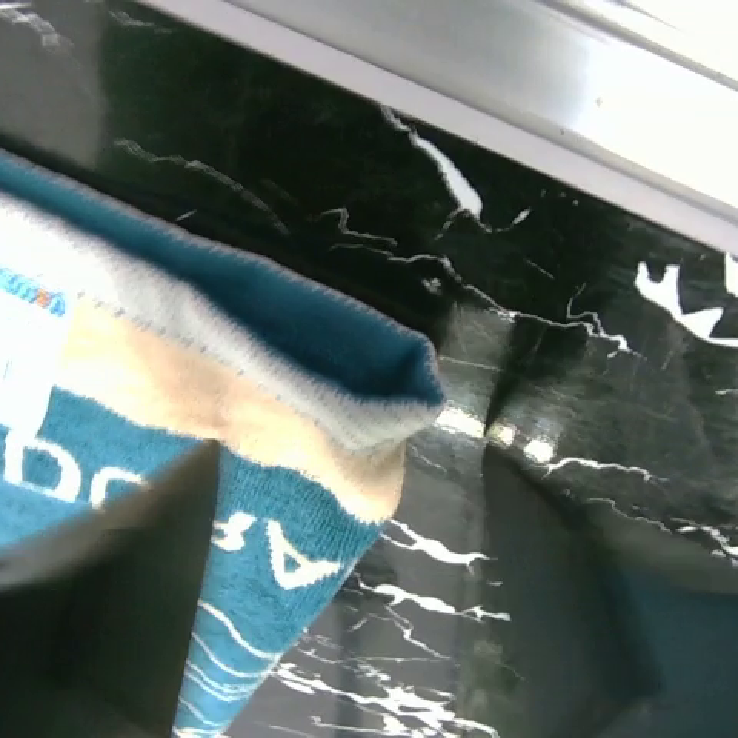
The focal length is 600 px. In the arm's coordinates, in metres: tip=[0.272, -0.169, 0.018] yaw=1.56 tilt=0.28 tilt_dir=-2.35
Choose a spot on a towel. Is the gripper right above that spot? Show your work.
Towel: at (62, 339)
Going straight down, the gripper lands at: (349, 453)
Error right in the picture: about -0.064 m
Error up in the picture: about 0.030 m
Picture right, in the arm's axes = (cos(yaw), sin(yaw)) = (cos(1.56), sin(1.56)) = (0.011, 1.000)
Picture up, in the arm's axes = (-sin(yaw), cos(yaw)) = (-1.000, 0.011)
Move = error right * picture right + error up * picture up = -0.064 * (0.011, 1.000) + 0.030 * (-1.000, 0.011) = (-0.031, -0.064) m
New position = tip + move = (0.272, -0.169) + (-0.031, -0.064) = (0.241, -0.233) m
Distance to move = sqrt((-0.031)^2 + (-0.064)^2) = 0.071 m
Lined up (within 0.02 m)? 0.071 >= 0.02, so no
